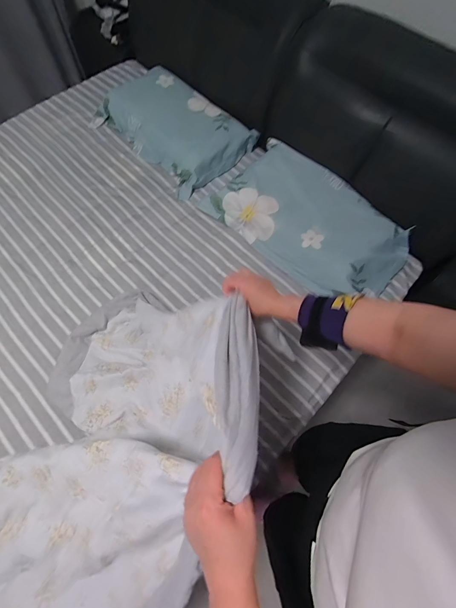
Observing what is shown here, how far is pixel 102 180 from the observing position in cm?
126.6

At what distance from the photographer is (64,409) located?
88.2cm

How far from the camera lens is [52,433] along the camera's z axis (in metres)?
0.857

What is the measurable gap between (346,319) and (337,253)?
583 millimetres

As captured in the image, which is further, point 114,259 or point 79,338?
point 114,259

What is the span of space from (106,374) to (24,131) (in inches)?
49.03

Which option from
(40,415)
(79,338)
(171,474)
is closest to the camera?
(171,474)

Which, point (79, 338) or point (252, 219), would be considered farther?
point (252, 219)

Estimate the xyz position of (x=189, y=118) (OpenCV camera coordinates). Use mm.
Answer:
(-169, -805, 1291)

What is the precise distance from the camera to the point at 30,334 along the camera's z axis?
3.201 ft

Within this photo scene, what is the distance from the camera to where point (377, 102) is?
100.2cm

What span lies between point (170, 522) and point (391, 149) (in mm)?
1339

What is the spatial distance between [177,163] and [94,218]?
42.3 cm

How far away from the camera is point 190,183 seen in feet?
3.956

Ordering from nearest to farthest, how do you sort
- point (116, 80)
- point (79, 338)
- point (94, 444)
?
point (94, 444) → point (79, 338) → point (116, 80)

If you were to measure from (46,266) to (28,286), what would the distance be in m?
0.095

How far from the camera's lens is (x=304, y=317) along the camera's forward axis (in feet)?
1.783

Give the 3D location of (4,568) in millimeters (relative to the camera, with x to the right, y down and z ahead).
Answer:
(-527, 625, 701)

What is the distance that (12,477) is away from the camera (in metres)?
0.684

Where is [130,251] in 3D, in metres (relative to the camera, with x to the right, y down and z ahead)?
(-0.368, -0.196, 1.118)

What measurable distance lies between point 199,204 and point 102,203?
393 millimetres

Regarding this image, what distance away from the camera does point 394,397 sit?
1.457m

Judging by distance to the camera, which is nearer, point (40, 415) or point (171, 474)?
point (171, 474)
